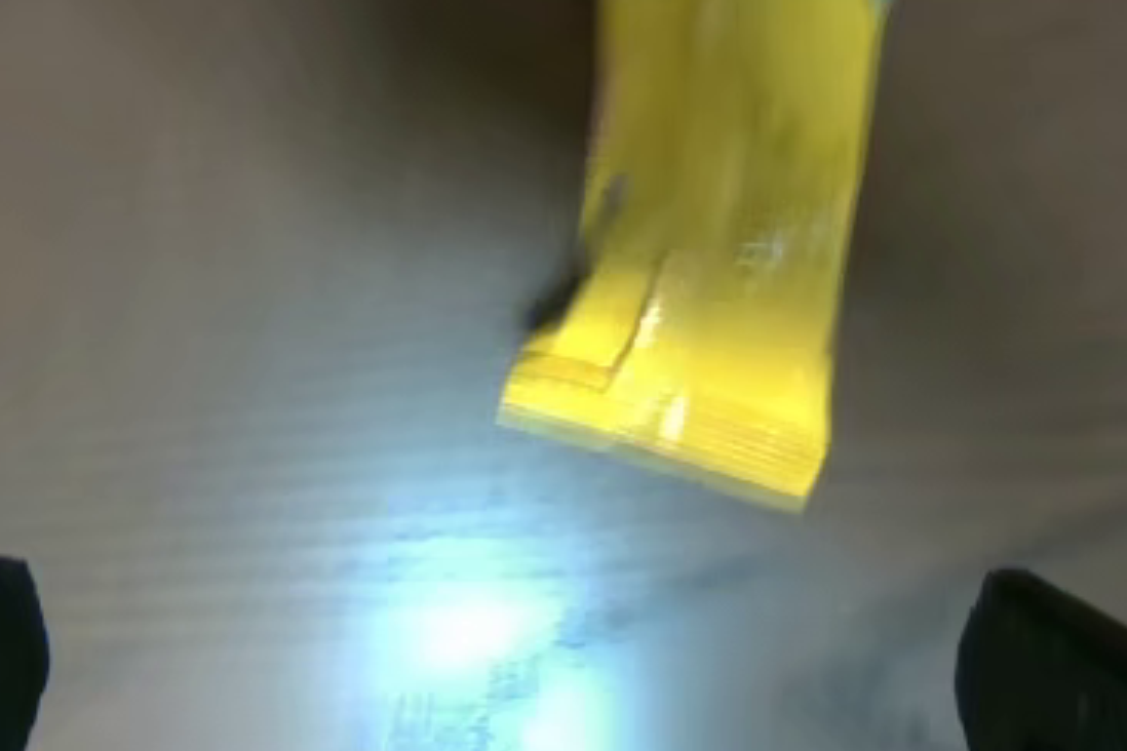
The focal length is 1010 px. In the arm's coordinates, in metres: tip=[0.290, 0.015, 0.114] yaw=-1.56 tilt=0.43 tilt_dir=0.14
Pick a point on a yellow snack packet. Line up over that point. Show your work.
Yellow snack packet: at (675, 373)
Going straight down, the gripper lands at: (520, 420)
Offset right in the picture ≈ 0.029 m
Offset up in the picture ≈ 0.011 m
Picture right, in the arm's axes = (cos(yaw), sin(yaw)) = (cos(-1.56), sin(-1.56)) = (0.011, -1.000)
Picture up, in the arm's axes = (-sin(yaw), cos(yaw)) = (1.000, 0.011)
Move = offset right × picture right + offset up × picture up = 0.029 × (0.011, -1.000) + 0.011 × (1.000, 0.011) = (0.011, -0.029) m
New position = tip + move = (0.290, 0.015) + (0.011, -0.029) = (0.301, -0.014) m
Length of the move = √(0.011² + (-0.029)²) = 0.031 m
Lined up before moving (within 0.02 m)? 0.031 ≥ 0.02, so no
